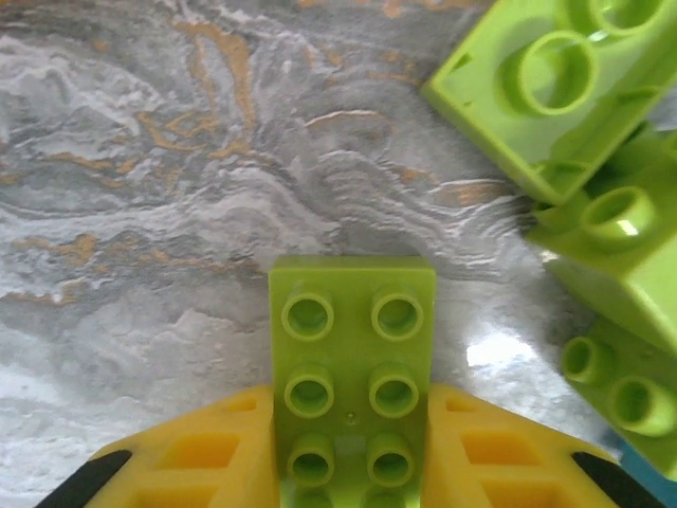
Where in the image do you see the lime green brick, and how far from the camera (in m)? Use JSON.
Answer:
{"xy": [351, 318], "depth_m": 0.078}

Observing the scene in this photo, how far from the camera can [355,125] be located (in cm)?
8.1

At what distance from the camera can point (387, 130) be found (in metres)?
0.081

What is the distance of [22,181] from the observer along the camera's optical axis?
81 mm

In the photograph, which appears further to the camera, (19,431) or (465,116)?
(19,431)

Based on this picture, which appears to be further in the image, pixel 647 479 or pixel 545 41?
pixel 647 479

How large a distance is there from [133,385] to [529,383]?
0.295 feet

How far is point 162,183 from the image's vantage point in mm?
82

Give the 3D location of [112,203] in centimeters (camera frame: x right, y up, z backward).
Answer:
(-4.6, 1.0, -8.3)

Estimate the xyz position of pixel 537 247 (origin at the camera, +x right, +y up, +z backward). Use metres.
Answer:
(0.038, 0.001, -0.082)

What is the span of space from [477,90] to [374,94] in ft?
0.063

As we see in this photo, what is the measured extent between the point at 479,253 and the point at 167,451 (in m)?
0.068

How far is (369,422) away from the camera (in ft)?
0.267

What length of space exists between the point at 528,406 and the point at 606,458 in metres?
0.037

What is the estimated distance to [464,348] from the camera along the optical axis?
93 millimetres

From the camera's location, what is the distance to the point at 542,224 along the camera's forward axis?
0.083 meters

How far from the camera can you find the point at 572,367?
0.088 metres
